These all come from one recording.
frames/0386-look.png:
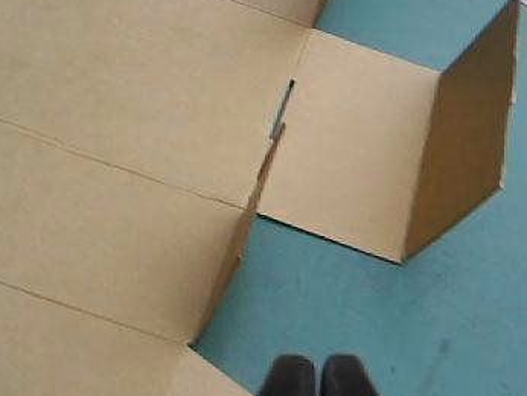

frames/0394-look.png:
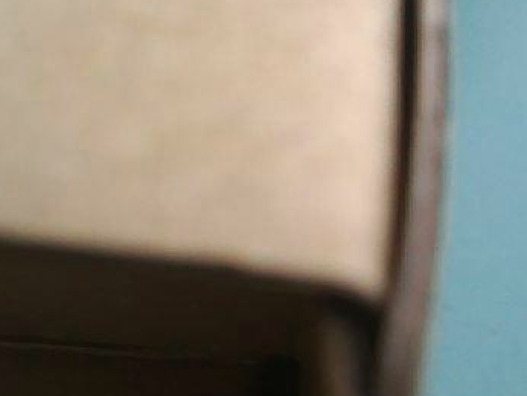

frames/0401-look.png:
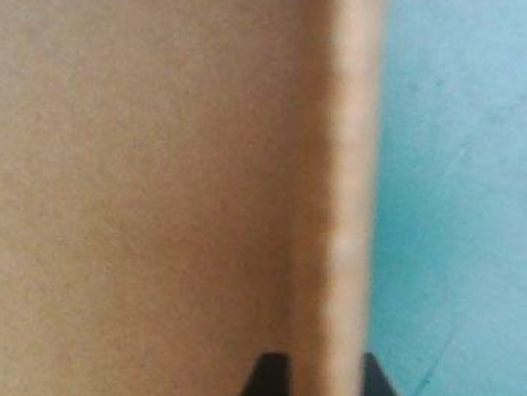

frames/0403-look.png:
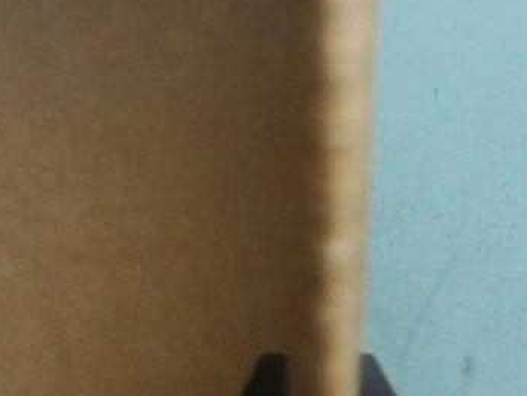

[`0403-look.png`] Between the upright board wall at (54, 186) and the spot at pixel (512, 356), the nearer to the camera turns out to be the upright board wall at (54, 186).
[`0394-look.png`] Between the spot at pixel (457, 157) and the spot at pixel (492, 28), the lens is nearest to the spot at pixel (457, 157).
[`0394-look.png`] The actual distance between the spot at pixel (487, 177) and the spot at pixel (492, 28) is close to 3 inches.
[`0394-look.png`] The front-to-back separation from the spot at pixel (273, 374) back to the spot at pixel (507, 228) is 6 inches.
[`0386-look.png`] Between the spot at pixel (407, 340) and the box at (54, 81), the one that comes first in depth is the spot at pixel (407, 340).
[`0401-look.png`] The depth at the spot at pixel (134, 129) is 7 inches.
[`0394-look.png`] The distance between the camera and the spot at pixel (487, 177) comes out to 11 inches.
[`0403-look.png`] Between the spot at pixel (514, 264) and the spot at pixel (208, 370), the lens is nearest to the spot at pixel (208, 370).
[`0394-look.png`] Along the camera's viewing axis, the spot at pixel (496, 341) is 9 inches out.
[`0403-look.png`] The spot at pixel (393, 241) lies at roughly 15 inches from the camera.
